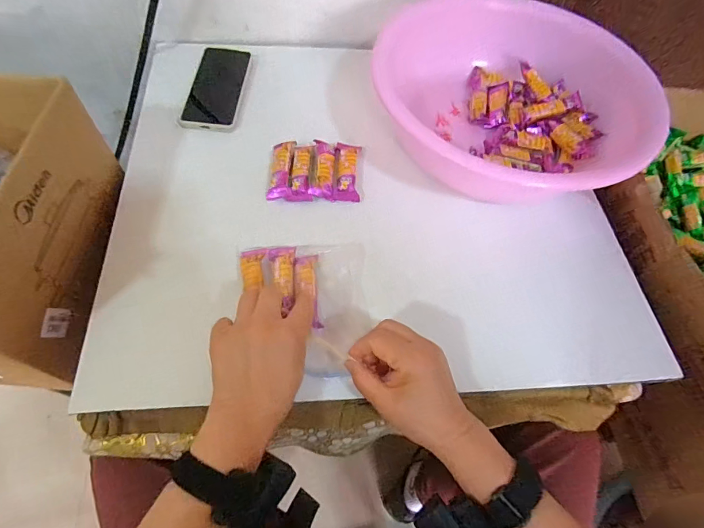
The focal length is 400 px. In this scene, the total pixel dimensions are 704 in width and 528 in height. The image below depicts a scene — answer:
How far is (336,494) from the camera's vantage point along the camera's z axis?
31.83 inches

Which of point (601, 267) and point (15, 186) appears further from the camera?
point (601, 267)

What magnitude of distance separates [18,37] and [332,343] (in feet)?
2.123

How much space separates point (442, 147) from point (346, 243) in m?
0.148

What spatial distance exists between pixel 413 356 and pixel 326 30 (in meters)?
0.550

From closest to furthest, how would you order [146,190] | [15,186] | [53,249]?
[15,186] < [53,249] < [146,190]

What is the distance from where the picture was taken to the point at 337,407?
38.8 cm

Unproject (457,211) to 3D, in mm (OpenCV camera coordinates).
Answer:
(125, -63, 483)

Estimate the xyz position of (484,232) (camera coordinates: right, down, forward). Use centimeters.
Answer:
(15.1, -3.7, 46.7)

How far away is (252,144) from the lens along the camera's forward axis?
20.68 inches

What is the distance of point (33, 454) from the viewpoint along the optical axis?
80.6 centimetres

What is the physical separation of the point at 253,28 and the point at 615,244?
0.591 meters

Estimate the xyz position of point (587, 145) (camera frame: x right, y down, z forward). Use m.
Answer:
(0.310, -0.156, 0.540)

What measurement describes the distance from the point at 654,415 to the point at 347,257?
0.409m

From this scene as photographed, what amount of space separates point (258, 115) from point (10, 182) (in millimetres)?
304

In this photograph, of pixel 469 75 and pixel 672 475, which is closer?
pixel 672 475

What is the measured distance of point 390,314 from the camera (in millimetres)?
431

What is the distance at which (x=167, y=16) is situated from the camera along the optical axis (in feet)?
1.879

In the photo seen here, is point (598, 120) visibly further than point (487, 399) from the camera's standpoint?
Yes

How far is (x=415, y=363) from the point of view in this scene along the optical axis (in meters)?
0.328

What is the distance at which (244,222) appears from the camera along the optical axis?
466mm

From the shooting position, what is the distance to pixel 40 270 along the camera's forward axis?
14.46 inches

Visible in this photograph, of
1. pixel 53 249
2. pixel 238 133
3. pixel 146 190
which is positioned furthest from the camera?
pixel 238 133
